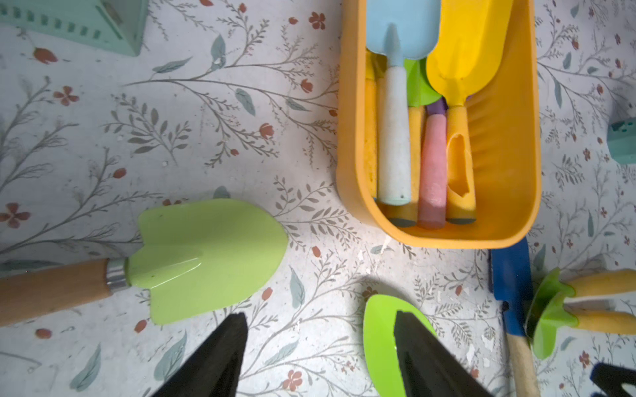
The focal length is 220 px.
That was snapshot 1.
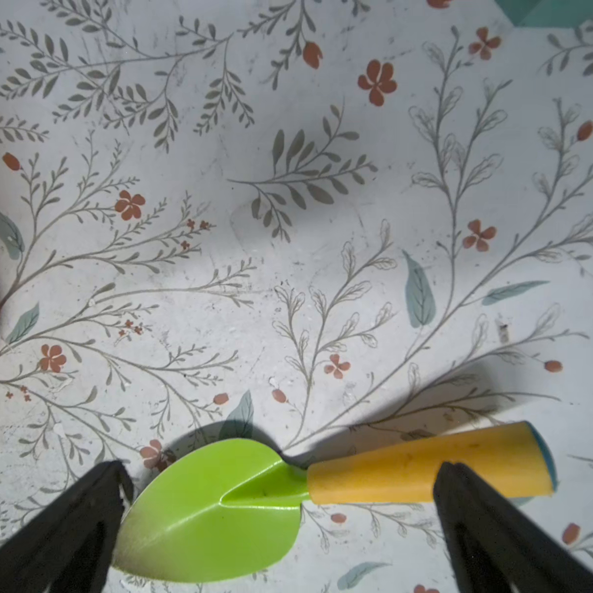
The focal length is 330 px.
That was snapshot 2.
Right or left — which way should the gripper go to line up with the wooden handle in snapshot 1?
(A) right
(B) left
B
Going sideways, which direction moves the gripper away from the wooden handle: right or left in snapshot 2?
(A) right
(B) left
B
